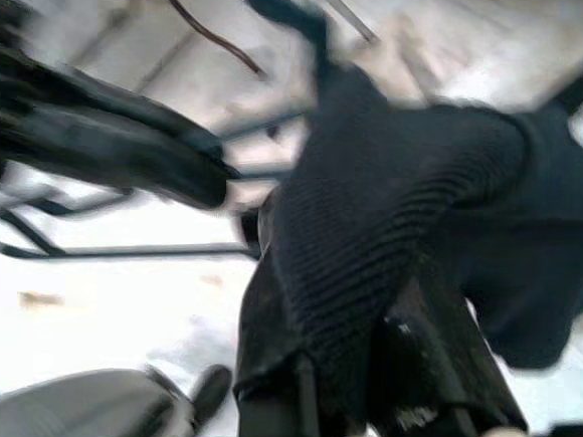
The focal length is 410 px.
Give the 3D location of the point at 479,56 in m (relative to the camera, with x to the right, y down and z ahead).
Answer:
(0.505, -0.434, 1.087)

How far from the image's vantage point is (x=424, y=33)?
1.147 m

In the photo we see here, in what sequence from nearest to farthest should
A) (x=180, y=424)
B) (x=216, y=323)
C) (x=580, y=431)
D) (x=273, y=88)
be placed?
(x=580, y=431)
(x=180, y=424)
(x=216, y=323)
(x=273, y=88)

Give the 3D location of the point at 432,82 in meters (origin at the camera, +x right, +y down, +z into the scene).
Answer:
(0.371, -0.357, 1.067)

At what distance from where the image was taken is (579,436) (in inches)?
2.67

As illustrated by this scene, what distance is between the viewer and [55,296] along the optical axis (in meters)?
0.966

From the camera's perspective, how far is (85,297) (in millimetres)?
953

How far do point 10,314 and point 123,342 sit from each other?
1.012ft

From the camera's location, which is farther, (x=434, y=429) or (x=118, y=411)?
(x=118, y=411)

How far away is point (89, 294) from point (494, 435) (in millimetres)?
1032

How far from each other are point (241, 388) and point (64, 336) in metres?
1.019

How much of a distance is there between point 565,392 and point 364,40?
975 millimetres

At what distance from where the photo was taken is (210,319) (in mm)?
887

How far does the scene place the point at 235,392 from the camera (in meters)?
0.078

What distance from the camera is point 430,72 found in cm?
108.1

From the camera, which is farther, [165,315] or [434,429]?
[165,315]

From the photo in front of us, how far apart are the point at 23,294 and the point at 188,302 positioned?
0.426 metres

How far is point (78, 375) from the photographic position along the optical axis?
42.0 centimetres

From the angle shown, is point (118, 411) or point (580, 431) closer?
point (580, 431)

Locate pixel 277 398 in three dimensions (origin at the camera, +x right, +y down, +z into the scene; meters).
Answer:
(-0.003, 0.033, 0.075)

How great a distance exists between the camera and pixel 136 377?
1.563 feet

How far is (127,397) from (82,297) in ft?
1.979

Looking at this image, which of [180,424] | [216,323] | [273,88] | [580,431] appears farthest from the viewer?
[273,88]
